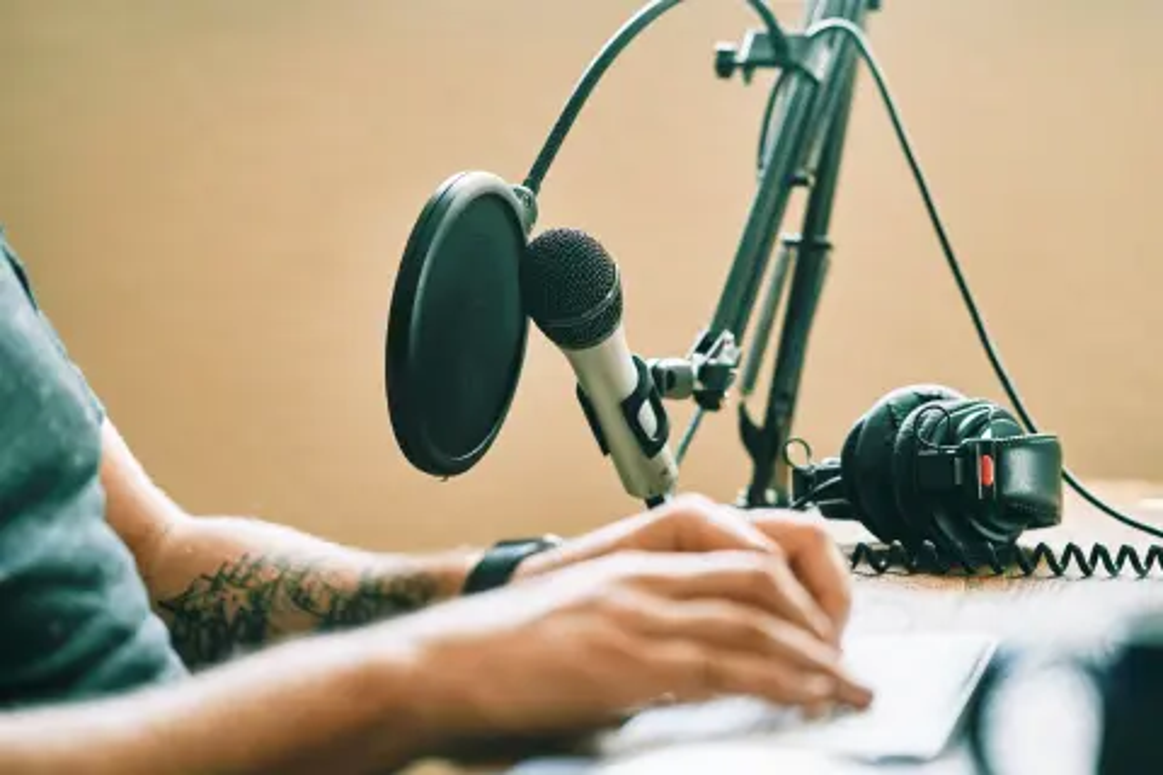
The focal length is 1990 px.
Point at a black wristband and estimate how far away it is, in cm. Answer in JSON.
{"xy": [505, 563], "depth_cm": 104.5}
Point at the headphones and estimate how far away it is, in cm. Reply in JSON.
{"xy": [936, 473], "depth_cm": 115.9}
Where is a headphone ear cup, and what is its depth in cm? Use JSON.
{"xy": [880, 458], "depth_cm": 121.3}
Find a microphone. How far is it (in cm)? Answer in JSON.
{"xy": [599, 357], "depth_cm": 109.6}
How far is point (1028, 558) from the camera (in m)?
1.221
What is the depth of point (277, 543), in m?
1.192
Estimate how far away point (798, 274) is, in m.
1.505
